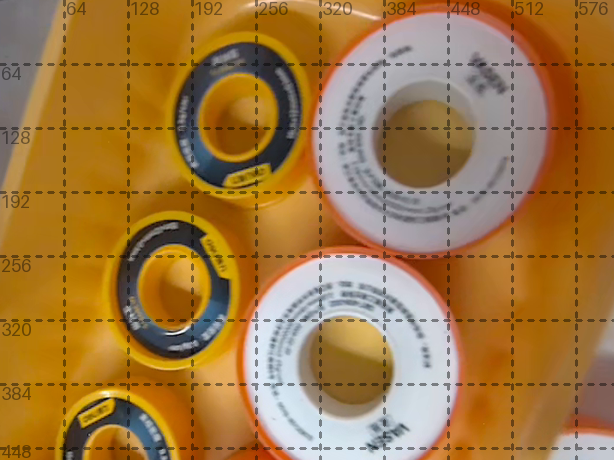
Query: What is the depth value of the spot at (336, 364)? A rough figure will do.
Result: Estimated at 8 inches.
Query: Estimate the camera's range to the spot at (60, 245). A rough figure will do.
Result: Depth: 8 inches.
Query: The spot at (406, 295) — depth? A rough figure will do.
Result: 7 inches from the camera.
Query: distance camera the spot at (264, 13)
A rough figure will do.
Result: 9 inches, roughly.
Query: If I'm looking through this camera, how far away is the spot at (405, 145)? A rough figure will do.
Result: Its depth is about 8 inches.
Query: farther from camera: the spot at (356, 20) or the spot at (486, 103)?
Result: The spot at (356, 20) is the more distant one.
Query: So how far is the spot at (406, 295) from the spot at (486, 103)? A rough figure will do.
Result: roughly 2 inches
